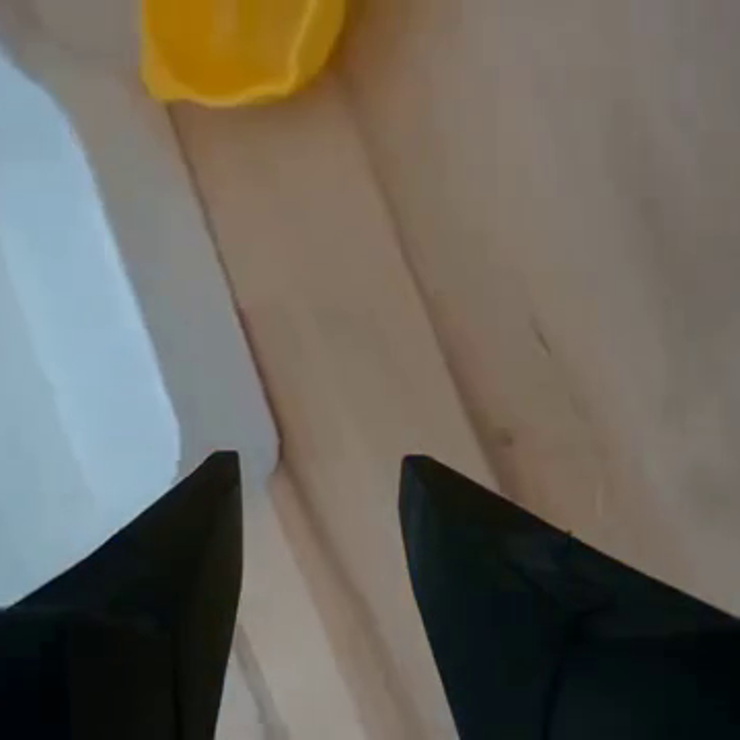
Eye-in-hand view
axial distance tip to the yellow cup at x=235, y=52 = 14.0 cm
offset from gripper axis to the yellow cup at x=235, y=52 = Left by 2.3 cm and up by 8.1 cm
